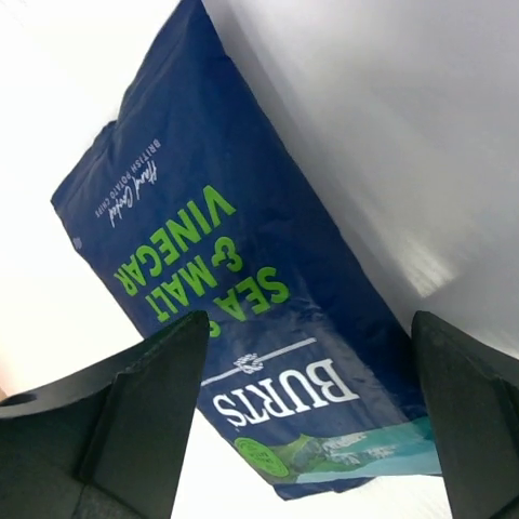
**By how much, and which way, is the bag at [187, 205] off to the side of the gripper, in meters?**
My estimate is 0.042 m left.

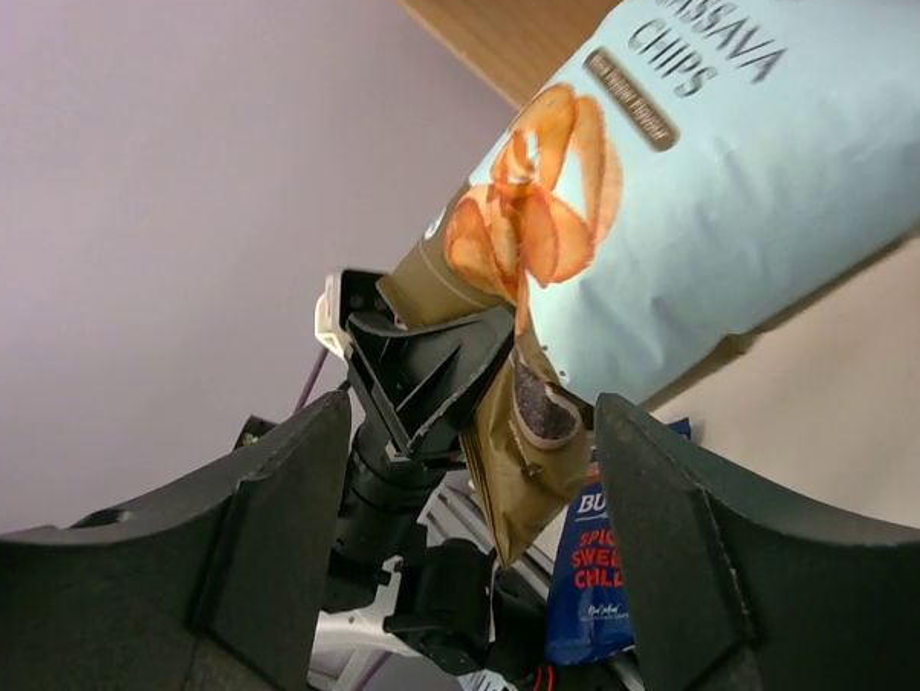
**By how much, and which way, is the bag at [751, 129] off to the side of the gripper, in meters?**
My estimate is 0.079 m right.

